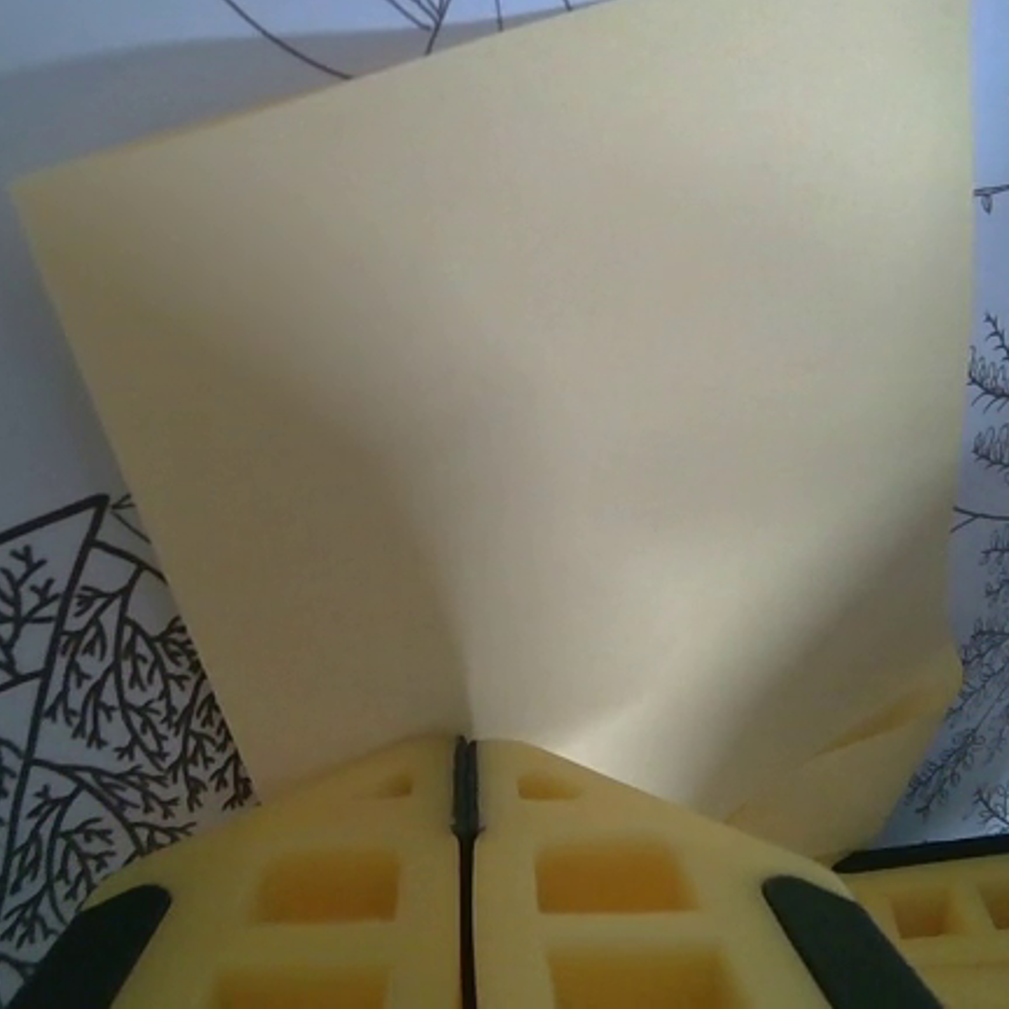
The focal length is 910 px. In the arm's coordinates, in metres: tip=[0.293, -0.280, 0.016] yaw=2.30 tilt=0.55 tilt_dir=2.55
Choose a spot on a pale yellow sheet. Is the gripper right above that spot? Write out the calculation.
Pale yellow sheet: at (524, 360)
Going straight down, the gripper lands at: (456, 774)
Offset right in the picture ~ 0.007 m
Offset up in the picture ~ 0.044 m
Picture right, in the arm's axes = (cos(yaw), sin(yaw)) = (cos(2.30), sin(2.30)) = (-0.666, 0.746)
Picture up, in the arm's axes = (-sin(yaw), cos(yaw)) = (-0.746, -0.666)
Move = offset right * picture right + offset up * picture up = 0.007 * (-0.666, 0.746) + 0.044 * (-0.746, -0.666) = (-0.037, -0.024) m
Goal = tip + move = (0.293, -0.280) + (-0.037, -0.024) = (0.256, -0.304) m
Length of the move = sqrt((-0.037)**2 + (-0.024)**2) = 0.044 m
Lined up (within 0.02 m)? 0.044 >= 0.02, so no
